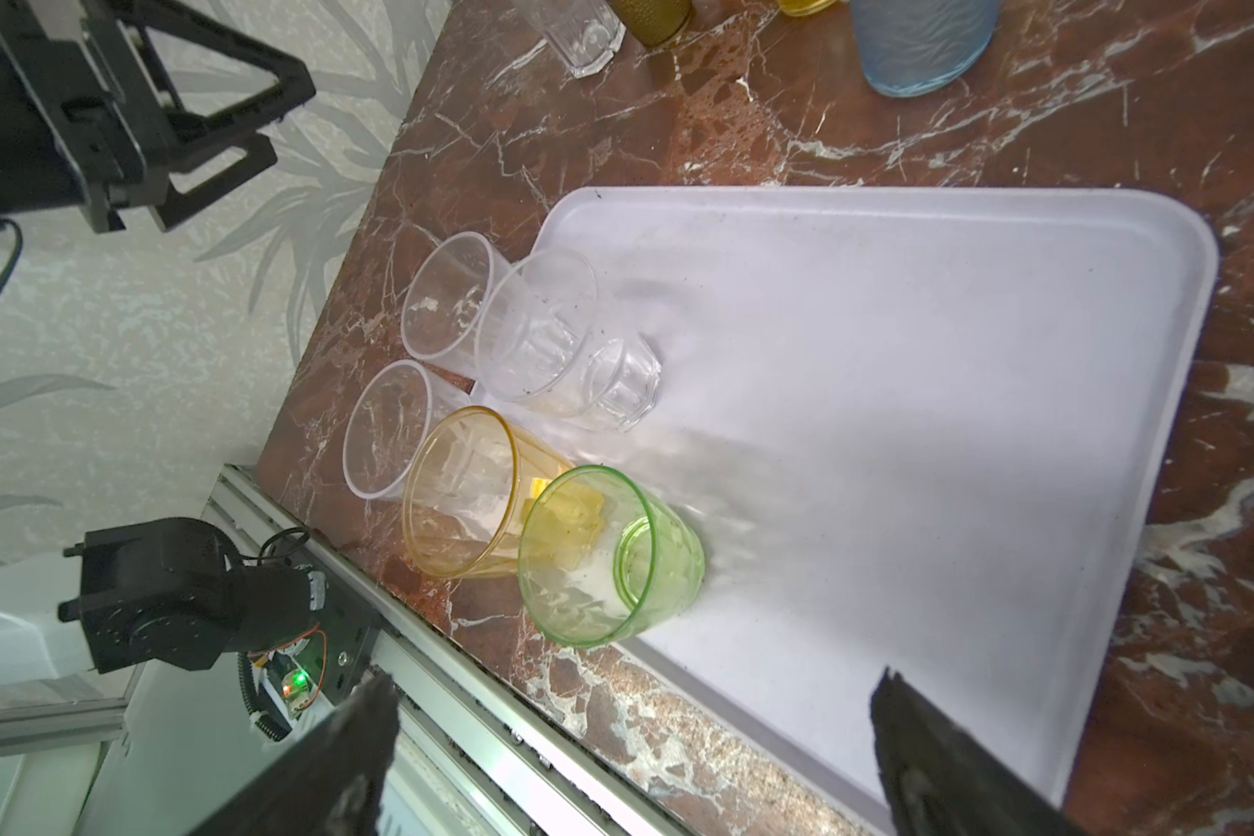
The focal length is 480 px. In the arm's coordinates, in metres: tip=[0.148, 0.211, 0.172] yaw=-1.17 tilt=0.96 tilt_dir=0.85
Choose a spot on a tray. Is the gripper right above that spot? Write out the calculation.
Tray: pixel (903, 431)
Going straight down, the gripper lands at: (805, 653)
Error right in the picture ≈ 0.058 m
Error up in the picture ≈ 0.093 m
Picture right, in the arm's axes = (cos(yaw), sin(yaw)) = (cos(-1.17), sin(-1.17)) = (0.390, -0.921)
Picture up, in the arm's axes = (-sin(yaw), cos(yaw)) = (0.921, 0.390)
Move = error right × picture right + error up × picture up = 0.058 × (0.390, -0.921) + 0.093 × (0.921, 0.390) = (0.108, -0.017) m
Goal = tip + move = (0.148, 0.211) + (0.108, -0.017) = (0.256, 0.194) m
Distance to move = √(0.108² + (-0.017)²) = 0.109 m
Lined up (within 0.02 m)? 0.109 ≥ 0.02, so no
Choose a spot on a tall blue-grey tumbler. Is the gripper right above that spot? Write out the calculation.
Tall blue-grey tumbler: pixel (922, 39)
Going straight down, the gripper lands at: (805, 653)
Error right in the picture ≈ 0.102 m
Error up in the picture ≈ 0.276 m
Picture right, in the arm's axes = (cos(yaw), sin(yaw)) = (cos(-1.17), sin(-1.17)) = (0.390, -0.921)
Picture up, in the arm's axes = (-sin(yaw), cos(yaw)) = (0.921, 0.390)
Move = error right × picture right + error up × picture up = 0.102 × (0.390, -0.921) + 0.276 × (0.921, 0.390) = (0.294, 0.014) m
Goal = tip + move = (0.148, 0.211) + (0.294, 0.014) = (0.442, 0.225) m
Distance to move = √(0.294² + 0.014²) = 0.294 m
Lined up (within 0.02 m)? 0.294 ≥ 0.02, so no
